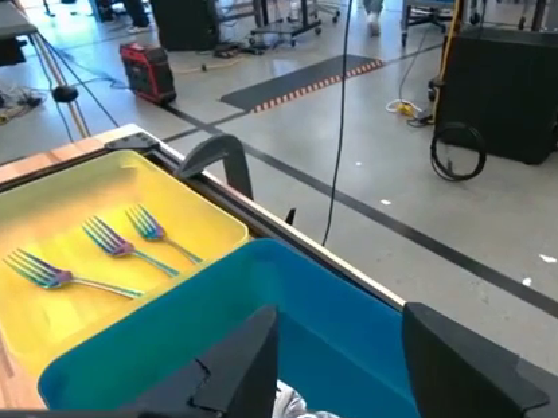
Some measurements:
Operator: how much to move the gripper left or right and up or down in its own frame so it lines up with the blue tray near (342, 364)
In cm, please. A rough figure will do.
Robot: right: 2 / down: 14
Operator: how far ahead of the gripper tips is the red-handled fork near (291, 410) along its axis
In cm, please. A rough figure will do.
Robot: 14
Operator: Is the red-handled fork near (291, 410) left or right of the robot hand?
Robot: left
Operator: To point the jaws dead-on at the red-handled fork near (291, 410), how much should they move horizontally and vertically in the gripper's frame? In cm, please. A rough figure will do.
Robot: left: 2 / down: 15
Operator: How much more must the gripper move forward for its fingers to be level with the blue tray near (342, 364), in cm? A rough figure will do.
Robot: 17
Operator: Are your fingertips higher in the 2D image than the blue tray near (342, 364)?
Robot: yes
